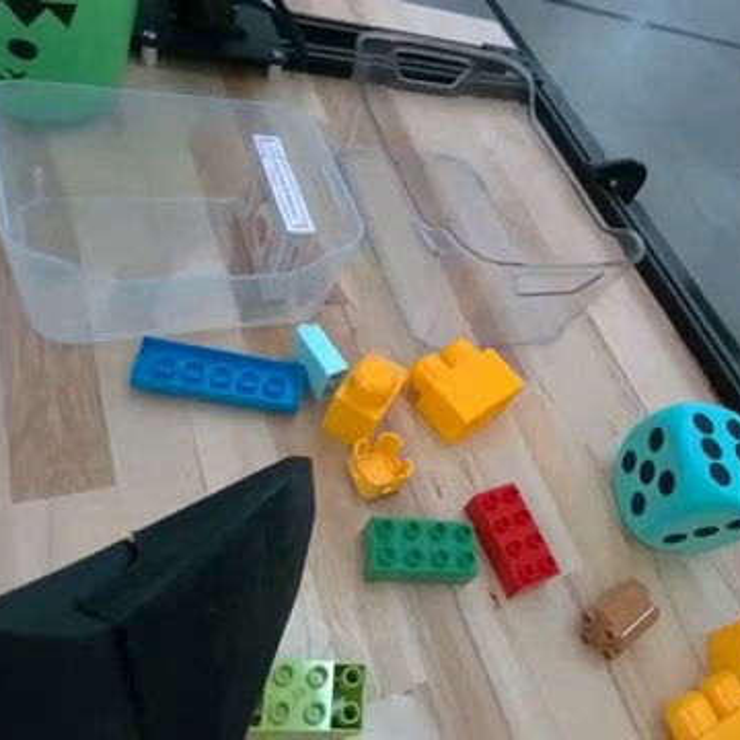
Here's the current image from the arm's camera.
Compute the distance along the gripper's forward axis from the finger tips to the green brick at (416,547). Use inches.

9 inches

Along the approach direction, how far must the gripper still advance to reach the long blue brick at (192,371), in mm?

282 millimetres

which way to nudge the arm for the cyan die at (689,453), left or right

Right

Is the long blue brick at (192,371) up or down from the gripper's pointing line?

Down

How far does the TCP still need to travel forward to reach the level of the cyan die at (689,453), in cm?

30 centimetres

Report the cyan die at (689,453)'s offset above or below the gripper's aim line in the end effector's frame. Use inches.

6 inches down

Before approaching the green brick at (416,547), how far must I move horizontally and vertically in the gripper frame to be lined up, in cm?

4 centimetres to the left and 17 centimetres down

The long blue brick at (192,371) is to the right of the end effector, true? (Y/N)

N

